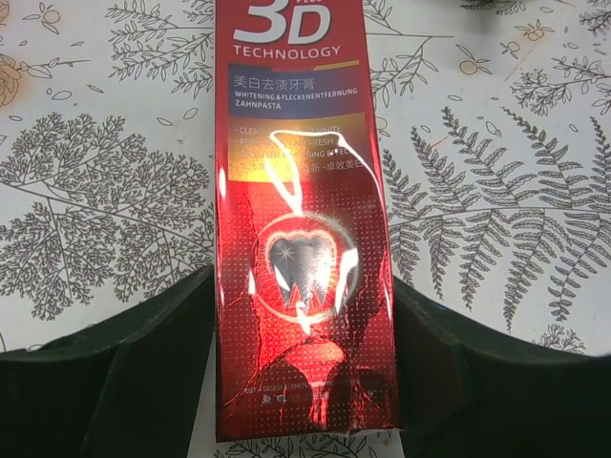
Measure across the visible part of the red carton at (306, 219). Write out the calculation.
Real size: about 5.3 cm
Endpoints: (216, 220), (385, 219)
Apparent size = sqrt((385 - 216)^2 + (220 - 219)^2) = 169 px
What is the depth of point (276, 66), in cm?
13.2
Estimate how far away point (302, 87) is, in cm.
13.0
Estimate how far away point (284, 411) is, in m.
0.10
